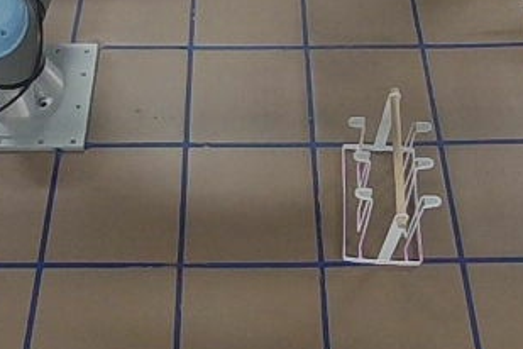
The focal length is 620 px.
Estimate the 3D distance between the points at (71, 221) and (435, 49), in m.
0.802
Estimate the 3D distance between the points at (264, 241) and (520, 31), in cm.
72.3
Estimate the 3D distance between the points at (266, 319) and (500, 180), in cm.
50.2
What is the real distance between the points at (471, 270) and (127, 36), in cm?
81.7
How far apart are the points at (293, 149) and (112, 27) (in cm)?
48.0
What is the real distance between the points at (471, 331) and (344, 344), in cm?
20.5
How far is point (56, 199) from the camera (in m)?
1.127
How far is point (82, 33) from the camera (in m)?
1.318
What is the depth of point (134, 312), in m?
1.023
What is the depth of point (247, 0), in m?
1.364
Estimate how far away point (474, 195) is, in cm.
112.2
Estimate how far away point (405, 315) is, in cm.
101.8
